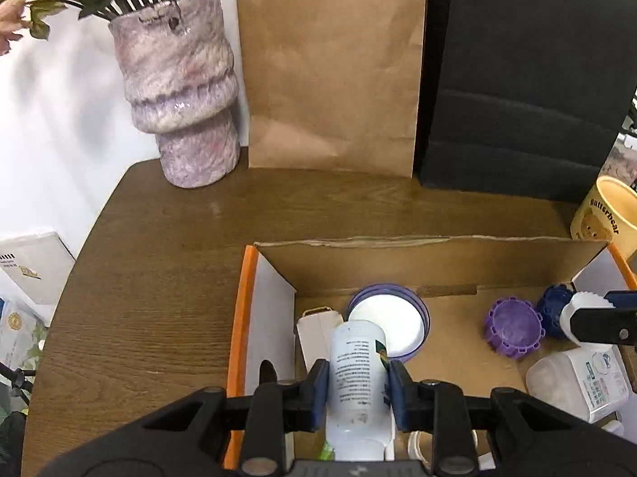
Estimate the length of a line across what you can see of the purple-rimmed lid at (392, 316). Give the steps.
True size ≈ 6.8 cm
Edge pixels: (360, 289), (423, 343)
Apparent size = √((423 - 360)² + (343 - 289)²) = 83 px
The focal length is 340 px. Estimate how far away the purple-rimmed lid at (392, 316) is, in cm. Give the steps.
Depth = focal length × true size / apparent size = 340 × 6.8 / 83 = 27.9 cm
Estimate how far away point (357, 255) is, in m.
0.260
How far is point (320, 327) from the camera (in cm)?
23.4
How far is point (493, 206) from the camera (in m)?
0.384
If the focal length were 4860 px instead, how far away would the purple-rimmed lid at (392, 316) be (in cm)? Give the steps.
Depth = focal length × true size / apparent size = 4860 × 6.8 / 83 = 398.2 cm
